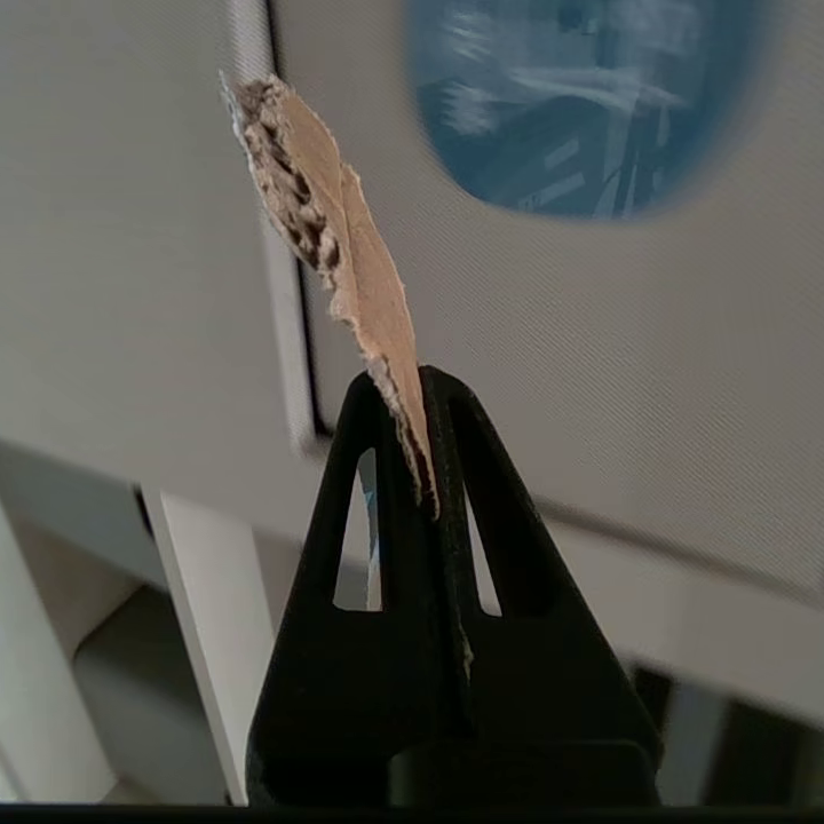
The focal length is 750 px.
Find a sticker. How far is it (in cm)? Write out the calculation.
Pixel: (575, 89)
Edge pixels: (419, 109), (730, 109)
Span in pixels = 730 - 419 = 311 px
Real span ≈ 8.0 cm
Depth = focal length × real span / span in pixels = 750 × 8.0 / 311 = 19.3 cm
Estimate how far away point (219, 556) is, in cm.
48.3
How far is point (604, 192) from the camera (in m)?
0.193
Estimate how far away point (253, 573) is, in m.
0.519
